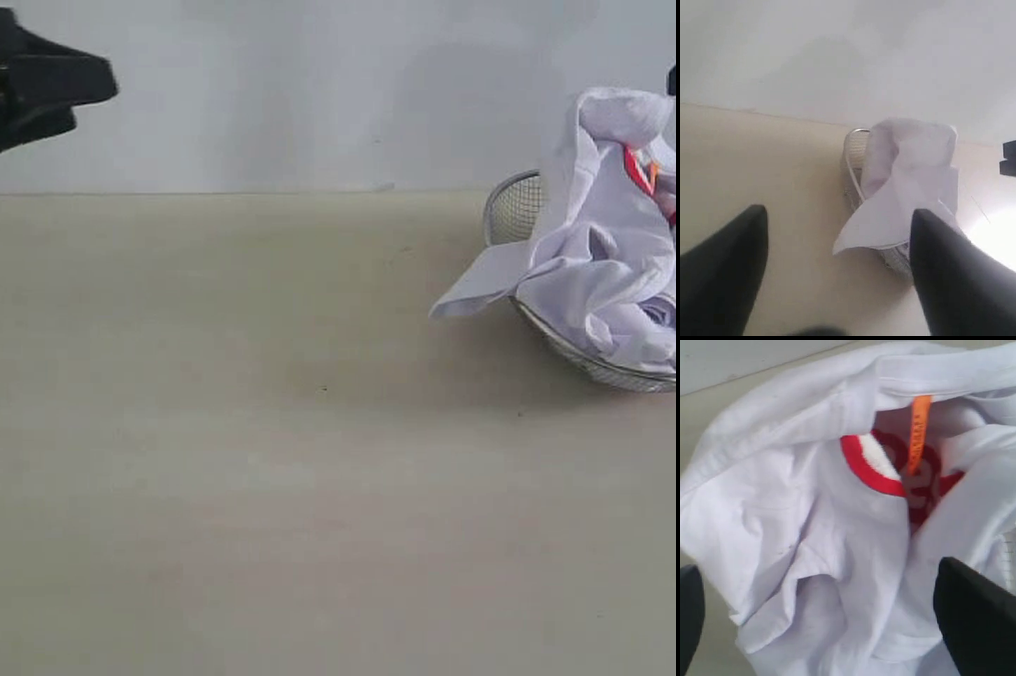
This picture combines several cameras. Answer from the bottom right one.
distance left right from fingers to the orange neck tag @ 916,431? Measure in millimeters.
69 mm right
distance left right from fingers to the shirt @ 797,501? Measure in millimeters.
14 mm left
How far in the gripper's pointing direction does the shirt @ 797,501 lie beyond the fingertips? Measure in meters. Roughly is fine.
Approximately 0.13 m
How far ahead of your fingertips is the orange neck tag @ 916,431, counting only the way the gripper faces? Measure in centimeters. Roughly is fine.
Approximately 14 cm
